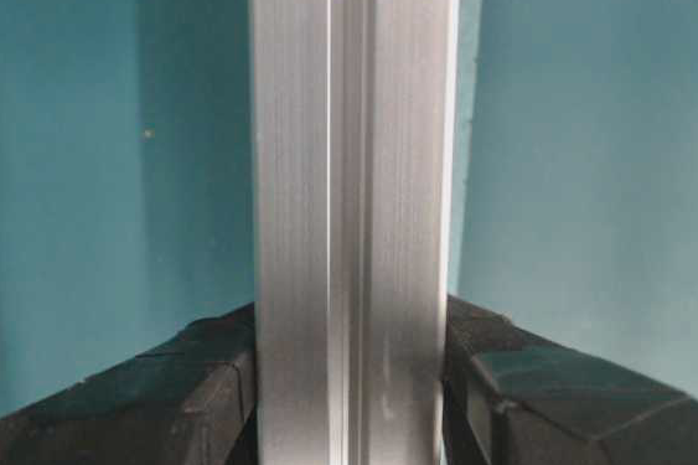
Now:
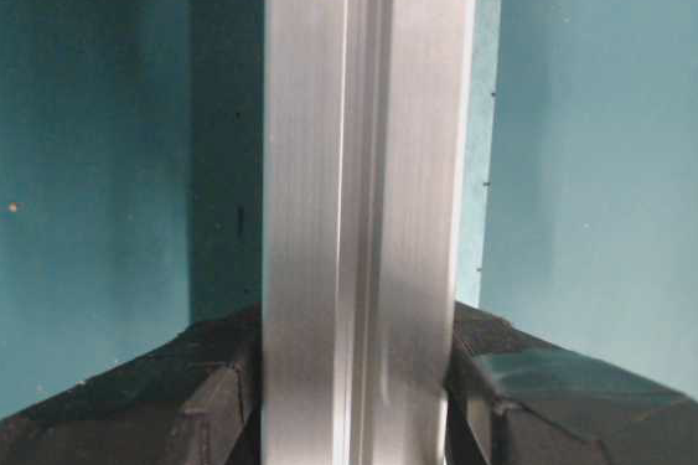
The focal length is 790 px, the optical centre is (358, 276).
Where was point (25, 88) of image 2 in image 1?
[156, 15]
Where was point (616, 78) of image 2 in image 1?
[564, 14]
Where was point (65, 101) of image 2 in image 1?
[183, 25]
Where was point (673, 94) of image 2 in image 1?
[603, 25]
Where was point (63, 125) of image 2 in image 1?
[182, 42]
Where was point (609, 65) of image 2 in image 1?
[559, 4]
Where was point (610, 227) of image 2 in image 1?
[559, 119]
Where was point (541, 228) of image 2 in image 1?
[510, 119]
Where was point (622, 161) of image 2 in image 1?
[567, 72]
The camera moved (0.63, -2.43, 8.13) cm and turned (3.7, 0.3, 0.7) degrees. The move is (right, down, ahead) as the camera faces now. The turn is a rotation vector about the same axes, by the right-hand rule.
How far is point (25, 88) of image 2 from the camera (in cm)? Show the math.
In image 1: (156, 15)
Lens distortion: small
Without the rotation = (156, 15) rotated by (-3.7, -0.3, -0.7) degrees = (153, 73)
Parallax in x = 153 - 25 = 128 px
Pixels from centre = 153 - 358 = -205 px
Depth = (focal length * move right - pixels from centre * move ahead) / parallax = (790 * 0.63 - (-205) * 8.13) / 128 = (497.7 - (-1666.65)) / 128 = 2164.35 / 128 = 16.9 cm
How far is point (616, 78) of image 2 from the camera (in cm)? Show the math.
In image 1: (564, 14)
Lens distortion: small
Without the rotation = (564, 14) rotated by (-3.7, -0.3, -0.7) degrees = (553, 67)
Parallax in x = 553 - 616 = -63 px
Pixels from centre = 553 - 358 = 195 px
Depth = (focal length * move right - pixels from centre * move ahead) / parallax = (790 * 0.63 - 195 * 8.13) / (-63) = (497.7 - 1585.35) / (-63) = -1087.65 / (-63) = 17.3 cm
